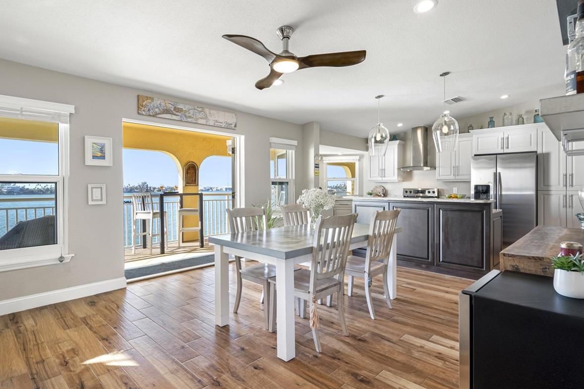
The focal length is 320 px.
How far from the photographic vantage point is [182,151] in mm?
7647

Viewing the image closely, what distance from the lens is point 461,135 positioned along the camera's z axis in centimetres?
645

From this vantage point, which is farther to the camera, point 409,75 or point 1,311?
point 409,75

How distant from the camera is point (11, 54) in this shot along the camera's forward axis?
2.76 m

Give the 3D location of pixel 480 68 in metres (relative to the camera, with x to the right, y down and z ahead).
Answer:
(2.11, -1.43, 3.82)

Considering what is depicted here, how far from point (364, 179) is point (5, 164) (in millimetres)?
6727

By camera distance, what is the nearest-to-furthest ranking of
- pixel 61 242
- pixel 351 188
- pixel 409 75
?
1. pixel 61 242
2. pixel 409 75
3. pixel 351 188

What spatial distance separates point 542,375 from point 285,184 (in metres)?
5.20

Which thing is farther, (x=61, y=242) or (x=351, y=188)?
(x=351, y=188)

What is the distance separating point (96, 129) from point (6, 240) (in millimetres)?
1412

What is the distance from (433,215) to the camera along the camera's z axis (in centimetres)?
464

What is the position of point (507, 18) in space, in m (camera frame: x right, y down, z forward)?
(1.68, -1.38, 2.67)

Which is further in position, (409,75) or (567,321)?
(409,75)

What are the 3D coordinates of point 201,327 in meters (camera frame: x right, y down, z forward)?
(-0.78, 1.13, 2.72)

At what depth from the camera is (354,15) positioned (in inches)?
96.3

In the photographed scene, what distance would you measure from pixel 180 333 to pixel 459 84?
4.43m

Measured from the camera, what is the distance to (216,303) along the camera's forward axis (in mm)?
2710

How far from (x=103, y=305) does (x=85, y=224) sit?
92cm

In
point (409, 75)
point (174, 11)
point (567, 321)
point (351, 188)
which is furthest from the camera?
point (351, 188)

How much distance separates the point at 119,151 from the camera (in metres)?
3.67

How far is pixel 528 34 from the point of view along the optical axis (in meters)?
3.02

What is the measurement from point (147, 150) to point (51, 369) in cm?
584

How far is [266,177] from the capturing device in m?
5.56
